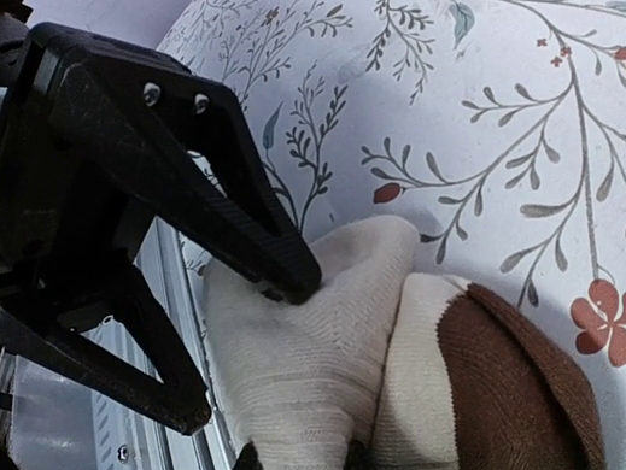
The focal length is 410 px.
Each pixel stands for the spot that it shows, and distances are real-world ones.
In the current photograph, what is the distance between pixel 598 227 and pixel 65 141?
0.446ft

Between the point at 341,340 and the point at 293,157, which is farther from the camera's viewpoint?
the point at 293,157

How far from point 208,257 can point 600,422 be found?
17.4 cm

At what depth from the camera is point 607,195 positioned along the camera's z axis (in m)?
0.081

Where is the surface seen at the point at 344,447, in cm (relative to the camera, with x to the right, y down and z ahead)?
(0.7, 4.3, 7.5)

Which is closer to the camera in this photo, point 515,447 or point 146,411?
point 515,447

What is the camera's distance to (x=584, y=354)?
0.073 m

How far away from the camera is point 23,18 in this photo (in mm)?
164

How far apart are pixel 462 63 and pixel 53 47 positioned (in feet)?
0.414

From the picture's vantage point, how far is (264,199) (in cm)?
11.0

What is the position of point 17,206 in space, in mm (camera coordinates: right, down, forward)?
(-83, -9, 95)

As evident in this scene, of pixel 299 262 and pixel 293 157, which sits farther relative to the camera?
pixel 293 157

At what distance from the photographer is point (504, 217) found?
0.099 m

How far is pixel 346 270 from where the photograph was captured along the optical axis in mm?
100

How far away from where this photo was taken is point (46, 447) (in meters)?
0.290

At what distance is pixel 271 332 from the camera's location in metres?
0.090

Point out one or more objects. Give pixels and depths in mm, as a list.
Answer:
- socks (310,371): 81 mm
- tabletop (491,118): 112 mm

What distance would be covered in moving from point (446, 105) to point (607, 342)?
0.088 meters
